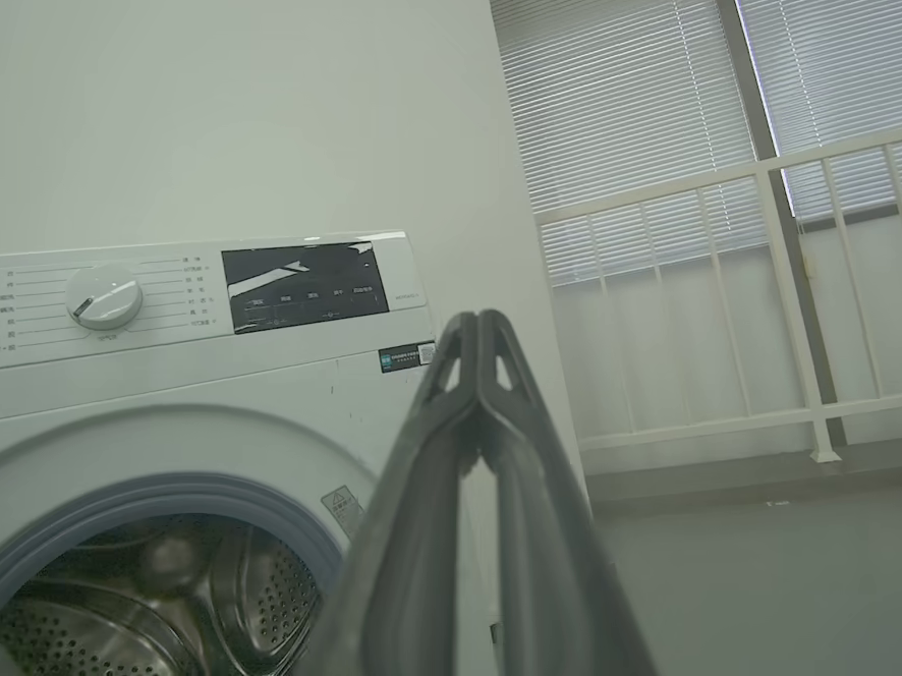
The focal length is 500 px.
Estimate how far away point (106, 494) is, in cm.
40.3
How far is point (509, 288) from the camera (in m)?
1.24
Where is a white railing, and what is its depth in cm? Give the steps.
Position in the image: (816, 412)
Edges: (832, 144), (894, 408)
Apparent span = √((894 - 832)² + (408 - 144)²) = 271 px
Physical span ≈ 79.7 cm
Depth = focal length × physical span / apparent span = 500 × 79.7 / 271 = 147.0 cm
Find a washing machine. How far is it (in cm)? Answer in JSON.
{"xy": [124, 407], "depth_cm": 40.6}
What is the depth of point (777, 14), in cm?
144.5
